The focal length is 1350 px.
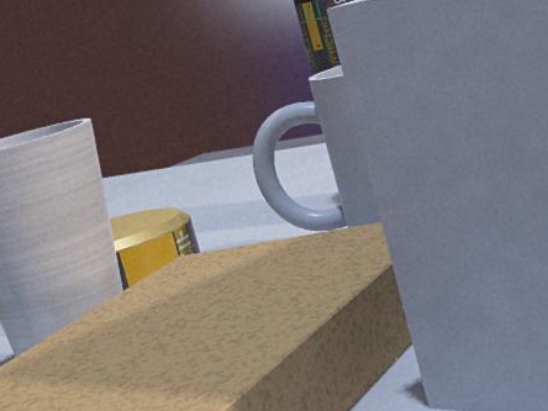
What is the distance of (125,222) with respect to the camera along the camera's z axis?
0.676 metres

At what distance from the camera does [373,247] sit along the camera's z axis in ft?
1.606

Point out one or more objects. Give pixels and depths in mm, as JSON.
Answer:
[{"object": "box", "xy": [157, 398], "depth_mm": 374}, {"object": "cup", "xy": [35, 227], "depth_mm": 525}]

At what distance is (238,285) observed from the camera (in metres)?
0.487

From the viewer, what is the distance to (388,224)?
0.385 m

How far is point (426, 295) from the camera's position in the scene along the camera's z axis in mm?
383

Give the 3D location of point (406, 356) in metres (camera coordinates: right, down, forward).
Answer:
(0.045, 0.051, 0.453)

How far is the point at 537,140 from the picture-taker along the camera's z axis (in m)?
0.337

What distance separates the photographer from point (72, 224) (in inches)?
20.90

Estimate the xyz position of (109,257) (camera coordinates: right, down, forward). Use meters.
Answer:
(-0.066, 0.021, 0.548)

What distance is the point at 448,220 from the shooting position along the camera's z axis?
0.368 m
